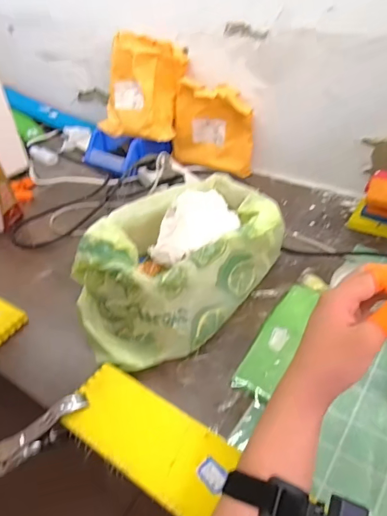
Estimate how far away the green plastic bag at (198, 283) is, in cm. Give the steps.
Edges: (77, 305), (283, 236)
Actual size ≈ 29.4 cm
Size in pixels = √((283 − 77)² + (305 − 236)²) = 217 px
Focal length ≈ 410 px
Distance from the camera = focal length × actual size / size in pixels = 410 × 29.4 / 217 = 55.5 cm
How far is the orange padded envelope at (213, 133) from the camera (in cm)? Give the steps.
Edges: (184, 77), (247, 176)
Actual size ≈ 23.5 cm
Size in pixels = √((247 − 184)² + (176 − 77)²) = 117 px
Distance from the camera = focal length × actual size / size in pixels = 410 × 23.5 / 117 = 82.4 cm
